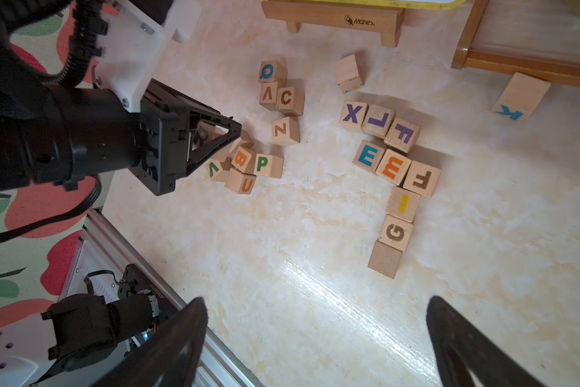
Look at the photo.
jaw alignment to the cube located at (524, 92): Right: 19.8 centimeters, up: 6.3 centimeters.
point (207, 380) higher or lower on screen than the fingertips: Lower.
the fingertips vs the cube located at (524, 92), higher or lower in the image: Lower.
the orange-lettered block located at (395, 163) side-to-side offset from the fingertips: Right: 8.9 centimeters.
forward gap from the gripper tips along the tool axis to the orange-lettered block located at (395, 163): 17.2 centimeters.
